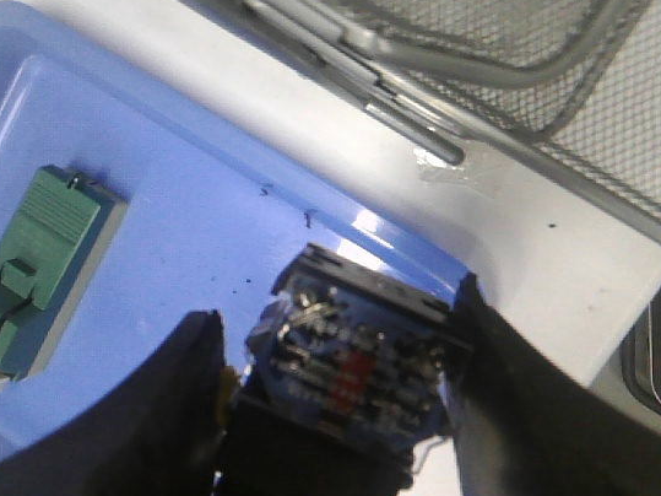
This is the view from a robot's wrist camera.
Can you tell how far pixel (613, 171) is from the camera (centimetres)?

approximately 19.9 centimetres

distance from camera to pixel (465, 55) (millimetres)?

approximately 195 millimetres

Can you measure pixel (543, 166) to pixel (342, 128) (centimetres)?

approximately 15.6 centimetres

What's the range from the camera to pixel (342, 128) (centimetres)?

approximately 32.3 centimetres

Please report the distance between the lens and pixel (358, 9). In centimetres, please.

approximately 19.1 centimetres

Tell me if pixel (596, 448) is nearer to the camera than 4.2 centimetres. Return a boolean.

false

